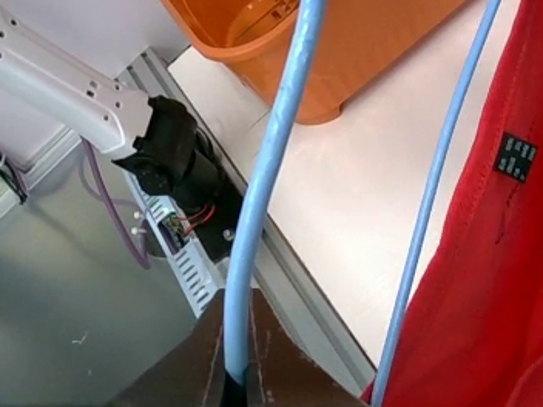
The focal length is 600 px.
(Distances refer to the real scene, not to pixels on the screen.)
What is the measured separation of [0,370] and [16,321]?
0.068 m

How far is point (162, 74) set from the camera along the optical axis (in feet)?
2.882

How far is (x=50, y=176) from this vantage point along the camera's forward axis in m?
0.907

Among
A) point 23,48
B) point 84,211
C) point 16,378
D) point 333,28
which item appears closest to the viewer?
point 23,48

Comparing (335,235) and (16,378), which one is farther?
(16,378)

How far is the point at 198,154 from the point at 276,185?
9.5 cm

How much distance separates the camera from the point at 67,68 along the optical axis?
0.542 meters

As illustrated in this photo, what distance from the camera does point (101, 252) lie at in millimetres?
777

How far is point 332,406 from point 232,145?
67.8cm

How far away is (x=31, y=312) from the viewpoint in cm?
79.2

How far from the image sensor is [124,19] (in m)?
0.871

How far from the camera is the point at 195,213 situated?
2.284ft

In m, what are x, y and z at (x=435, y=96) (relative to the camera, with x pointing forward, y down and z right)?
(0.635, -0.110, 0.169)

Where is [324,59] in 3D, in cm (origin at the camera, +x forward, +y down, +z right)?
(59.8, -14.1, 5.2)

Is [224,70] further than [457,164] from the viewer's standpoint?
Yes

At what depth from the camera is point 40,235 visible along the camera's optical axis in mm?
855

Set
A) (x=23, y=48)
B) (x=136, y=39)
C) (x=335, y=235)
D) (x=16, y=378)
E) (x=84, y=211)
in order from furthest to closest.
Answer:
(x=136, y=39)
(x=84, y=211)
(x=16, y=378)
(x=335, y=235)
(x=23, y=48)

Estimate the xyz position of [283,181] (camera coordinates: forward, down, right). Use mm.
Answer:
(683, -25, 12)

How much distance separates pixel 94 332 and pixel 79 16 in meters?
0.439

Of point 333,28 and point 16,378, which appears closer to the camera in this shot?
point 333,28

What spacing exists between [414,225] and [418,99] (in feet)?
0.476

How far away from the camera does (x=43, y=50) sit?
20.88 inches

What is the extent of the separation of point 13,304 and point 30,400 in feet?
0.505
